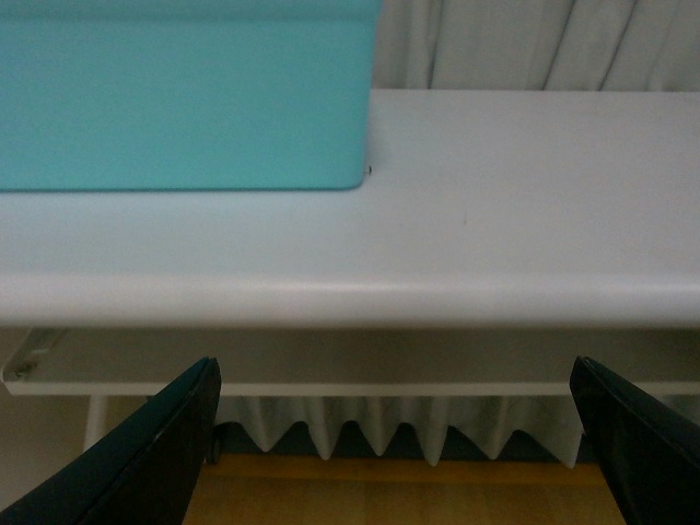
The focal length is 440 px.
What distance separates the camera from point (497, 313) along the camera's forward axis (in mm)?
225

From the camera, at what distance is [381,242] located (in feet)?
0.84

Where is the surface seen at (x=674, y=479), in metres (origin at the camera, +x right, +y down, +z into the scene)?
(0.053, 0.035, 0.071)

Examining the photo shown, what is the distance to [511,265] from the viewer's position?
0.793ft

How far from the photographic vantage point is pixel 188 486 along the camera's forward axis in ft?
0.28

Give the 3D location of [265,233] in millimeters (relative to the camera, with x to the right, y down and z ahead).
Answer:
(-50, -21, 261)

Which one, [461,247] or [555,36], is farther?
[555,36]

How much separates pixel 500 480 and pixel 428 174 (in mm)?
769

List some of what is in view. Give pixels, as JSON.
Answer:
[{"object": "pleated white skirt", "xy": [417, 427]}]

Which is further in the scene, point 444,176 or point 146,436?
point 444,176

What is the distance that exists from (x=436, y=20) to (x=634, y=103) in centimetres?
26.6

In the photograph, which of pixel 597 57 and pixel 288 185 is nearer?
pixel 288 185

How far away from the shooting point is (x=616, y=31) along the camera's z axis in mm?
537

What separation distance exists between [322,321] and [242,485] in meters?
0.78

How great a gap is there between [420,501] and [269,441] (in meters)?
0.32

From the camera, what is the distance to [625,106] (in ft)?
1.72

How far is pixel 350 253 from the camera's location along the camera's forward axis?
0.25m

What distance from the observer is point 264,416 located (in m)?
0.86
